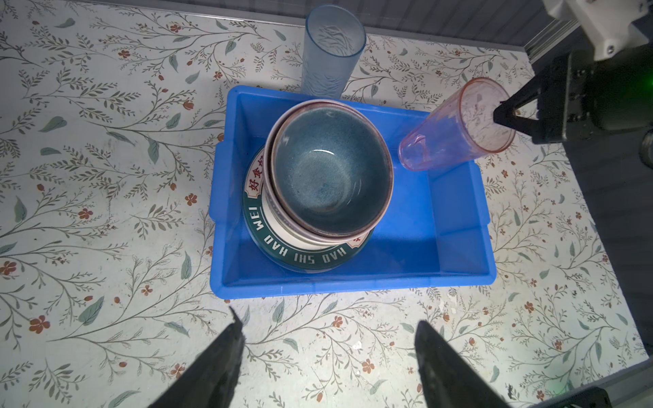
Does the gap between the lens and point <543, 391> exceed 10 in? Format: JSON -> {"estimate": true}
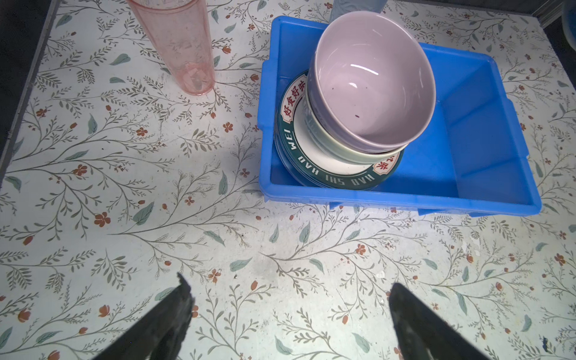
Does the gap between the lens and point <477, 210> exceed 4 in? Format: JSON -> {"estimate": true}
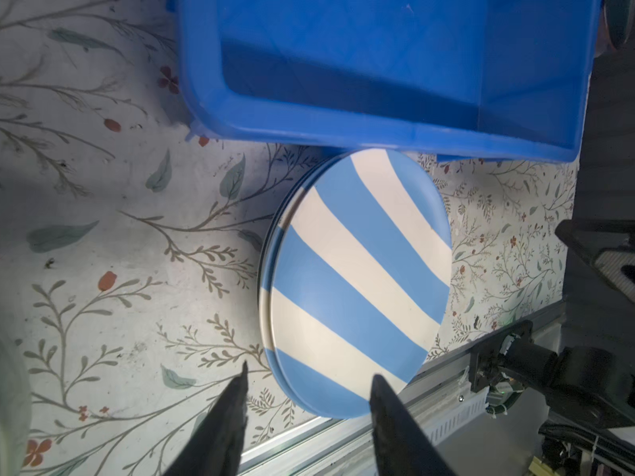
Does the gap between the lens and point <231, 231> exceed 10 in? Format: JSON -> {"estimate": false}
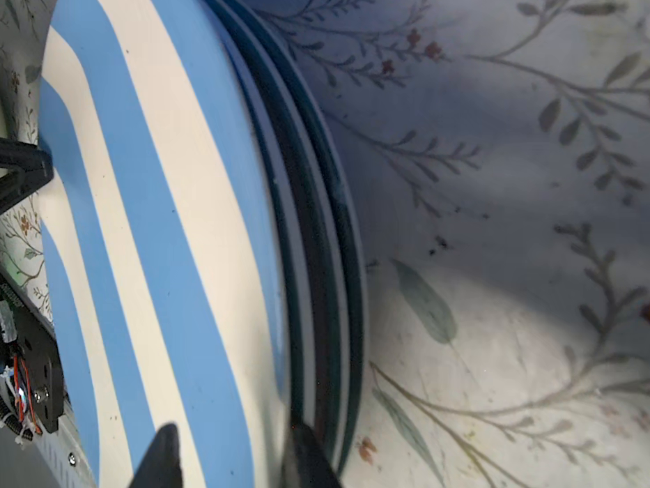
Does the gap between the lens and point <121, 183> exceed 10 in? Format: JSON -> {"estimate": false}
